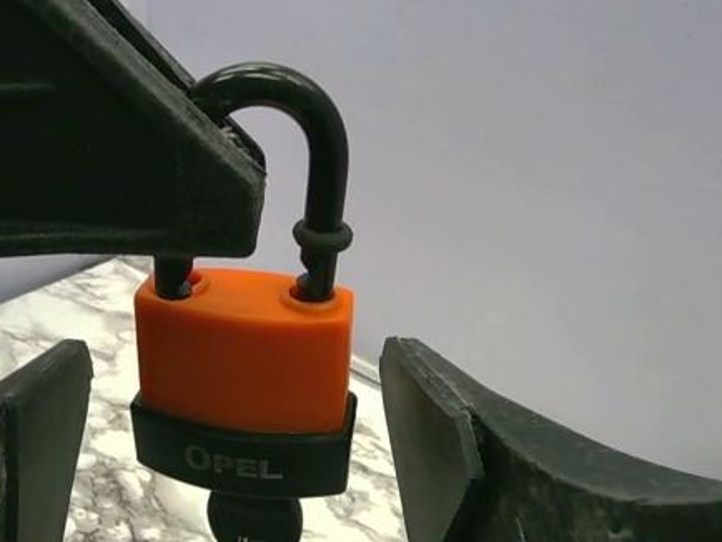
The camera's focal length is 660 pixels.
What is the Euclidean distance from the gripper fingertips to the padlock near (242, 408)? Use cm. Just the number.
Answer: 3.1
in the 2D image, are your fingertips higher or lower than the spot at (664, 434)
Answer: higher
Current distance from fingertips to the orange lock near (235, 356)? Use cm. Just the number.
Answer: 3.4
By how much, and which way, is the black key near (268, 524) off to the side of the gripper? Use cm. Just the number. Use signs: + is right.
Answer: +0.7
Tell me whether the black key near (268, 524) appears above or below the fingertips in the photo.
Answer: below
